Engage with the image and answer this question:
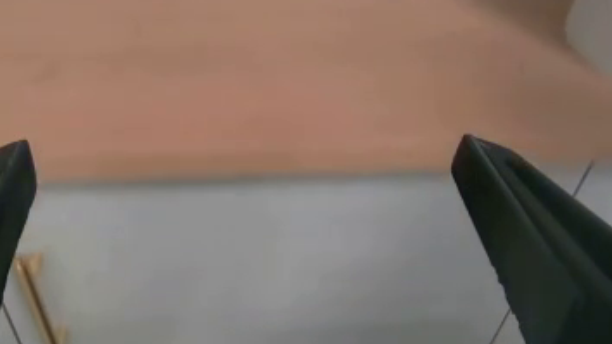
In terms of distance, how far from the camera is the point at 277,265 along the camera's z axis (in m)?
0.35

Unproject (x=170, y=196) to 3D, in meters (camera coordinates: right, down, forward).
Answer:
(-0.072, 0.013, 0.288)

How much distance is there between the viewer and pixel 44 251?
0.999 ft

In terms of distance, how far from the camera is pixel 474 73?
1.141ft

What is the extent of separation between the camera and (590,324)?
0.09m

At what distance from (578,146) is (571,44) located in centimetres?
11.2

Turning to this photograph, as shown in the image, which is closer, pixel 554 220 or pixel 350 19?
pixel 554 220

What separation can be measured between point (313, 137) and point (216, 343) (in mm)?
201

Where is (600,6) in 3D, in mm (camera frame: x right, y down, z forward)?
(175, -100, 374)

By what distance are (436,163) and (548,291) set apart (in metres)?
0.19

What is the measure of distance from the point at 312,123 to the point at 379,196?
5.6 centimetres

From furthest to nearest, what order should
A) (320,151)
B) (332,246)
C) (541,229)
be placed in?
(332,246), (320,151), (541,229)

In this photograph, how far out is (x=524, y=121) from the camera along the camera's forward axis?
312mm

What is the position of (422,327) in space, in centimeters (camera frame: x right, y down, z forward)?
(8.4, 11.5, 43.2)

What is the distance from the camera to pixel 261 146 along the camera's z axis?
27.9cm

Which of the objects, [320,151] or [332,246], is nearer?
[320,151]

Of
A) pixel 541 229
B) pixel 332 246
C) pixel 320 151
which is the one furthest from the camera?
pixel 332 246

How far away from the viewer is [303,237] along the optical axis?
1.090 ft

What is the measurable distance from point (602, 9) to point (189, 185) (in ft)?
0.89

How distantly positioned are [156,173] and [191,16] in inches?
6.27

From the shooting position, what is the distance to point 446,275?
0.39 metres

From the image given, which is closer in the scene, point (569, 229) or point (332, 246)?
point (569, 229)

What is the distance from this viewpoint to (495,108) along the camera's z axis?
32.0 centimetres
